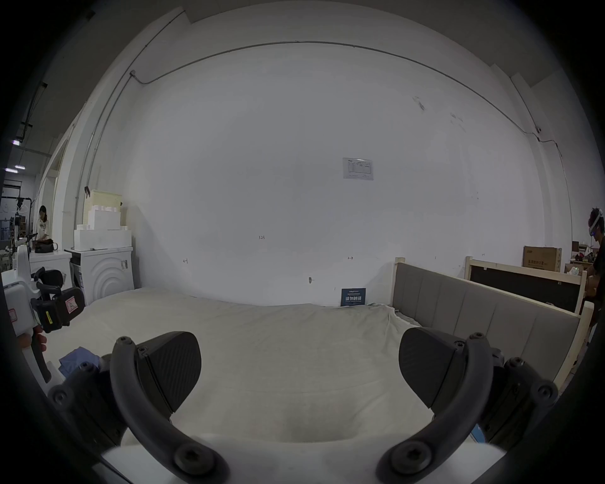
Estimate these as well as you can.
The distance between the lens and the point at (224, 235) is 121.1 cm.
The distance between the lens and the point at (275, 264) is 120.7 cm.
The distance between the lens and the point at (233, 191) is 120.1 cm.
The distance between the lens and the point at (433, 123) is 114.4 cm.
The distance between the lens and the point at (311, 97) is 116.4 cm.
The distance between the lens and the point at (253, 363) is 53.8 cm.
